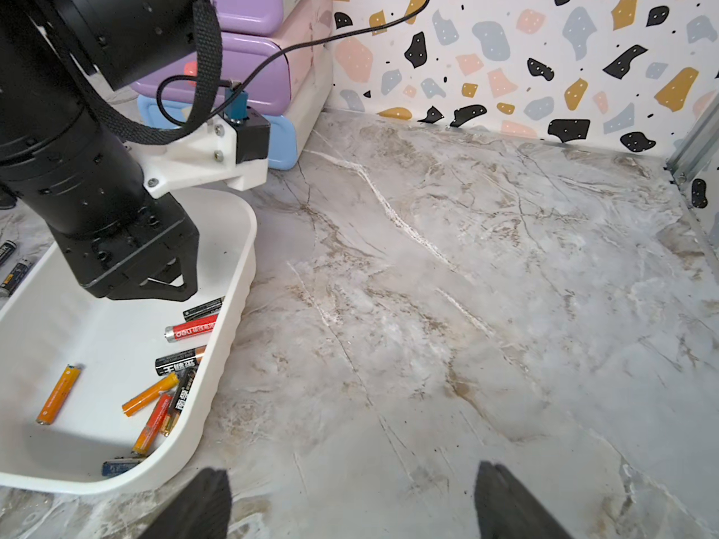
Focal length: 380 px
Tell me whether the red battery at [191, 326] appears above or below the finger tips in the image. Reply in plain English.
In the image, the red battery at [191, 326] is above the finger tips.
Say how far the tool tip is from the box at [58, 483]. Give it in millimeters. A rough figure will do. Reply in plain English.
Approximately 216 millimeters.
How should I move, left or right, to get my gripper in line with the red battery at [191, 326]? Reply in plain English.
I'm going with left.
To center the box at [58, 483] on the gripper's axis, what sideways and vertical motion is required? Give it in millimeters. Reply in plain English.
In the gripper's frame, pointing the fingers straight at the box at [58, 483] calls for a shift of 170 millimeters left and 108 millimeters down.
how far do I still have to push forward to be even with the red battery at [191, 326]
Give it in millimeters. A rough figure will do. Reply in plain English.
214 millimeters along the approach axis.
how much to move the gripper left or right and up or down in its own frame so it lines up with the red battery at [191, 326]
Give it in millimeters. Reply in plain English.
Move the gripper 147 millimeters left and 102 millimeters down.
